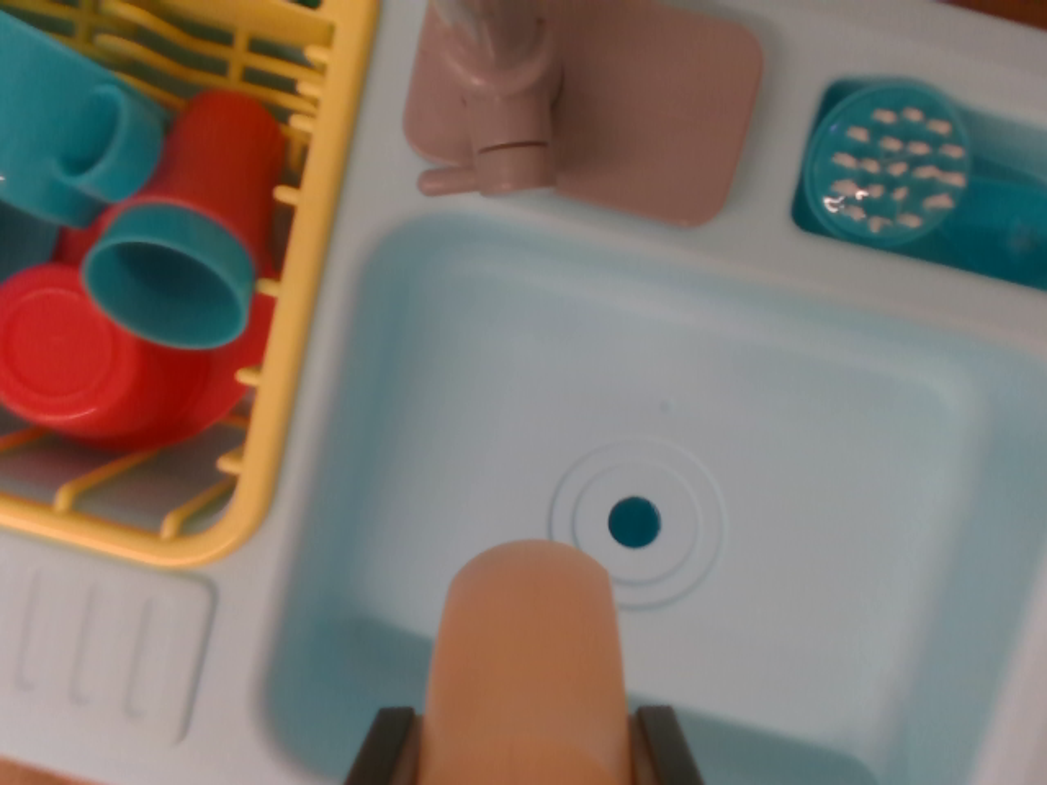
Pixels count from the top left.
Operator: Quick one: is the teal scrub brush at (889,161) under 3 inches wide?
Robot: yes
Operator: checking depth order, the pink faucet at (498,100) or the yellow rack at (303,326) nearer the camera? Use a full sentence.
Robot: In the comparison between the pink faucet at (498,100) and the yellow rack at (303,326), the closer to the camera is the pink faucet.
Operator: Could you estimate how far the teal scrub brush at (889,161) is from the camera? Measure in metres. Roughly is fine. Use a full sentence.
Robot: The teal scrub brush at (889,161) sits 0.26 metres from the camera.
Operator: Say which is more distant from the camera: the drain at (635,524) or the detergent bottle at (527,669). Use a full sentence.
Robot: In this photo, of the drain at (635,524) and the detergent bottle at (527,669), the more distant one is the drain.
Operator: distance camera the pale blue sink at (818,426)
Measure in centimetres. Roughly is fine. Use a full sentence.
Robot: The pale blue sink at (818,426) has a depth from the camera of 33 centimetres.
